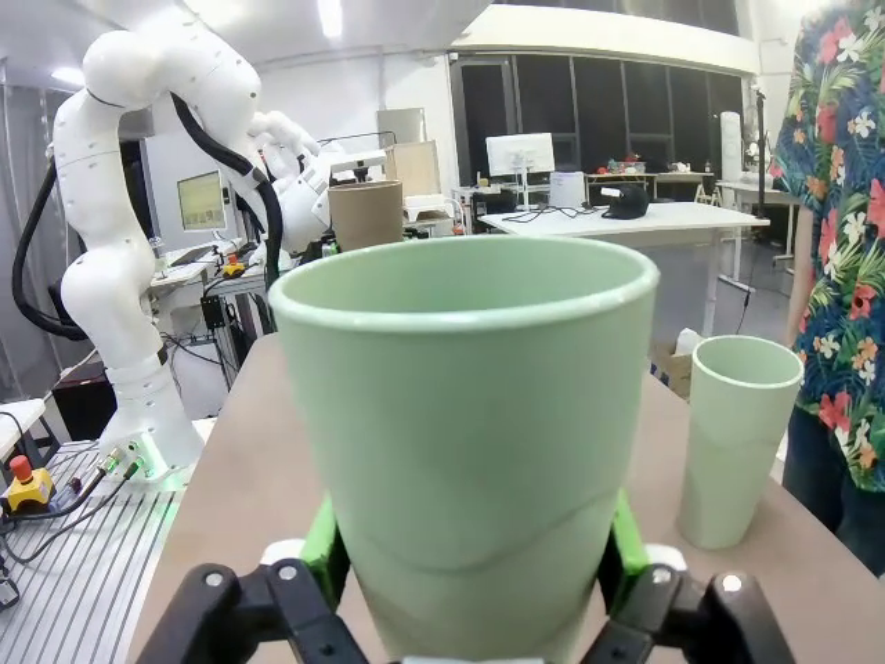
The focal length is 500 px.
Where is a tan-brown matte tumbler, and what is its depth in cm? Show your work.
Position in the image: (364, 208)
Edge pixels: (330, 219), (401, 212)
Span in the image = √((401 - 330)² + (219 - 212)²) = 71 px
Actual span ≈ 8.1 cm
Depth = focal length · actual span / span in the image = 500 · 8.1 / 71 = 57.0 cm
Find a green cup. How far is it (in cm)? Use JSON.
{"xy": [723, 457], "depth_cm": 30.8}
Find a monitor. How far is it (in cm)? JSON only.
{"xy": [515, 152], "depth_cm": 534.8}
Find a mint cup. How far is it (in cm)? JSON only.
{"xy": [465, 370], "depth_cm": 6.4}
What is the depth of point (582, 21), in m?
4.92
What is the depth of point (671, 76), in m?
5.47
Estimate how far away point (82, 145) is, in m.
0.55
